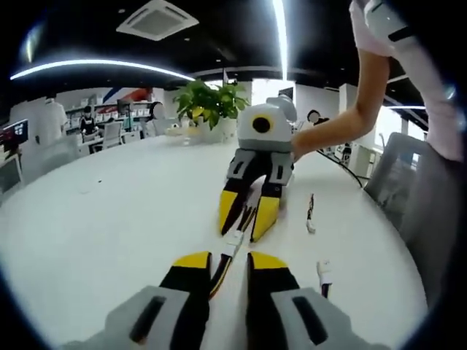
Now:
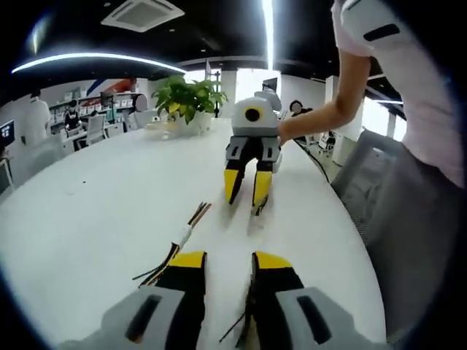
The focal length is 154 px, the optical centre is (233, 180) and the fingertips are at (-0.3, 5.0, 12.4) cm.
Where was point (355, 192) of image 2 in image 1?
[387, 195]
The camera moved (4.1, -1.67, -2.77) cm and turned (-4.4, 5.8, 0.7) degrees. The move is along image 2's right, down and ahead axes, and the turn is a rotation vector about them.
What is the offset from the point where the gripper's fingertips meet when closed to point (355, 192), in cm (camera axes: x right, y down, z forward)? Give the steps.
In image 1: (387, 195)
Lens distortion: too large to triangulate
Depth ≈ 22.9 cm
Right of the camera ≈ 23.8 cm
Down from the camera ≈ 2.4 cm
Offset = (right, down, depth) − fingertips = (23.8, 2.4, 22.9) − (-0.3, 5.0, 12.4) = (24.1, -2.6, 10.5) cm
Is that point where the fingertips would close? no
